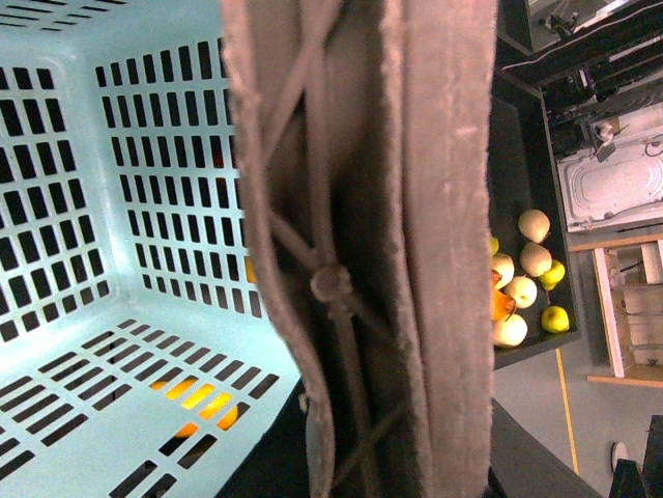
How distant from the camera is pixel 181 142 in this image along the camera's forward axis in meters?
0.280

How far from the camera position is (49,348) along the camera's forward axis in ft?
0.950

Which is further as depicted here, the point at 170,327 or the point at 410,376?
the point at 170,327

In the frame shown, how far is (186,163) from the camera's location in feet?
0.908

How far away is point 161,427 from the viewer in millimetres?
230

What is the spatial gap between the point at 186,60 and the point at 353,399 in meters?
0.246

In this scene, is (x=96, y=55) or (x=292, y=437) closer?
(x=292, y=437)

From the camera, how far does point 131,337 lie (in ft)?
0.995

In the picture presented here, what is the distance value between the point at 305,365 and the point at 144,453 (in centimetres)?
18.9

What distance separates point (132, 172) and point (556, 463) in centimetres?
31.0

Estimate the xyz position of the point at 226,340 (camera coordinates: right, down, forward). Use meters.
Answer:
(-0.074, 0.060, 0.290)

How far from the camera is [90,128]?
292 millimetres

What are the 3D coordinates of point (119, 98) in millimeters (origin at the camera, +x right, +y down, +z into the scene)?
(-145, -108, 282)

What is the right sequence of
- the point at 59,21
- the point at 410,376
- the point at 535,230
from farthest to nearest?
the point at 535,230 → the point at 59,21 → the point at 410,376

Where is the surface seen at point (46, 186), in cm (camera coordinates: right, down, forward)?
(-19.0, -4.6, 27.3)

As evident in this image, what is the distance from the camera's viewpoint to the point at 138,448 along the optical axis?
0.721 ft

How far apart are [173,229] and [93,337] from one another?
0.100 m

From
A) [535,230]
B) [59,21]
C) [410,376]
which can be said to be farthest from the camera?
[535,230]

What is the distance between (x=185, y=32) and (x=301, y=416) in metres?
0.241

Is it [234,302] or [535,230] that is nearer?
[234,302]

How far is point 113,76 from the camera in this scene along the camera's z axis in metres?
0.278

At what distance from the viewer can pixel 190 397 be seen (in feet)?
0.817

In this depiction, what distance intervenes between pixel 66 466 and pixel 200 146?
0.658 ft
